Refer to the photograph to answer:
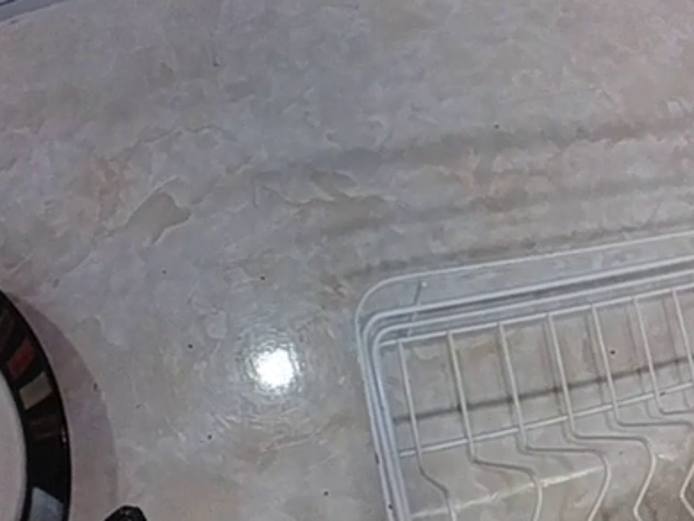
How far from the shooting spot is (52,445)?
0.288m

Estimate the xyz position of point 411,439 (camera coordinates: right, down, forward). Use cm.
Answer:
(3.6, 10.5, 35.7)

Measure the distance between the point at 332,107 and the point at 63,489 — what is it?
0.282m

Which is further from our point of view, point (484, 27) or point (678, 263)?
point (484, 27)

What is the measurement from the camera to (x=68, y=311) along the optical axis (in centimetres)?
36.7

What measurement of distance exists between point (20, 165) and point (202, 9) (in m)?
0.168

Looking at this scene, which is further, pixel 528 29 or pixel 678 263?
pixel 528 29

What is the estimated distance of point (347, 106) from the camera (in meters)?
0.407

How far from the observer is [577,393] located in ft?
1.200

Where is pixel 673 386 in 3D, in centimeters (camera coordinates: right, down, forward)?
(21.0, 8.4, 36.7)

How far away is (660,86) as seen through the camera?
0.423 meters

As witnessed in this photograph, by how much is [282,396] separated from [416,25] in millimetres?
268

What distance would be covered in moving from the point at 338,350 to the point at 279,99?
0.168 meters

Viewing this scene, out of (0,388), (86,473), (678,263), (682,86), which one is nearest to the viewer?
(0,388)

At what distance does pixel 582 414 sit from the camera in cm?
36.1

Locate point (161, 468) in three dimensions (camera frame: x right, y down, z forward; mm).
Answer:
(-110, 121, 347)

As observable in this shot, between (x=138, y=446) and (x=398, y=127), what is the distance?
258 millimetres

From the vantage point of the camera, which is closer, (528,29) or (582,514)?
(582,514)

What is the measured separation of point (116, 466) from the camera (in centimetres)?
34.6

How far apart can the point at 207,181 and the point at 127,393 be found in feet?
0.459

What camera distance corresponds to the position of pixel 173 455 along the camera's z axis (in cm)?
34.9

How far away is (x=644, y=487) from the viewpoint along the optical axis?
348mm

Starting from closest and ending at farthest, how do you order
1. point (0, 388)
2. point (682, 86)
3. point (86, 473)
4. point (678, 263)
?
point (0, 388) → point (86, 473) → point (678, 263) → point (682, 86)
